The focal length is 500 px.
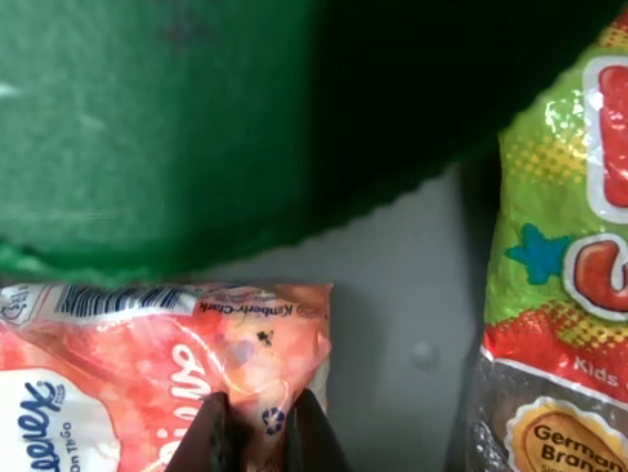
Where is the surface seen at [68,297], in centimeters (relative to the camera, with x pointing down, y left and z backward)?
(1.2, 5.0, -9.6)

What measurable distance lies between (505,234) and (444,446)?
0.05 m

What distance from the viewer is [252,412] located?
0.295ft

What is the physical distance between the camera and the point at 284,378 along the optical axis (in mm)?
90

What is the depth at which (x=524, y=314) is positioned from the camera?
10.3cm

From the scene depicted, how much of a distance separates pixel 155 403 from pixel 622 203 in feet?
0.29

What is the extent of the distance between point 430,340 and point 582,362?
0.098ft

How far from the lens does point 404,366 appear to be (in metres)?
0.12

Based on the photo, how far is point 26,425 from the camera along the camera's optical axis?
9.0 centimetres

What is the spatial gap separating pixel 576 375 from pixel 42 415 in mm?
102

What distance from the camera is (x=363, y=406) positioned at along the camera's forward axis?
117 millimetres

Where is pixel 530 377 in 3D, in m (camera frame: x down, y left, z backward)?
(0.029, -0.043, -0.105)

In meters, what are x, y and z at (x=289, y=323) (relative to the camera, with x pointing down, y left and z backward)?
(0.016, 0.005, -0.092)

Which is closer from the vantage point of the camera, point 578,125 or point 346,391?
point 578,125

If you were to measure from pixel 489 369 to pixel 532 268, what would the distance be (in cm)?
2.7

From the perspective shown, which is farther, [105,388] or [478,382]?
[478,382]

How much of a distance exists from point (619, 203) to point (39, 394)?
0.354 feet

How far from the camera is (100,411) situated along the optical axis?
9.2cm

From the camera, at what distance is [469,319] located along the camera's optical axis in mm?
115

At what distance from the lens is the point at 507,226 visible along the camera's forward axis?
0.320ft

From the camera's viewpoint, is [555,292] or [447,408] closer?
[555,292]
